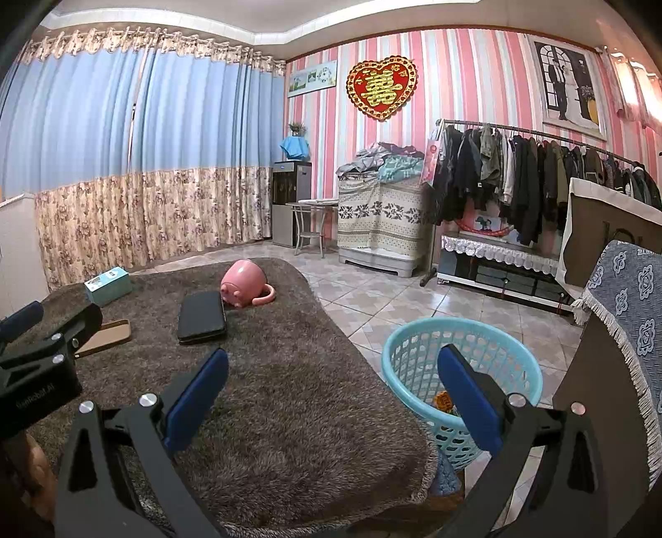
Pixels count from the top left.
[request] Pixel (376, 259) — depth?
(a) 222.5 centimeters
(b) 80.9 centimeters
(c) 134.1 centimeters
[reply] a
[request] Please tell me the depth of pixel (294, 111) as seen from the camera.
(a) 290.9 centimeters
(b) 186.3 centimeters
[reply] a
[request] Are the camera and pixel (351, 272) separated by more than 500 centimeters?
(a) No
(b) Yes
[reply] a
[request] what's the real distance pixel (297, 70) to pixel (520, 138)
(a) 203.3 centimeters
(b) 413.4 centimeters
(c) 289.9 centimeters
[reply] c
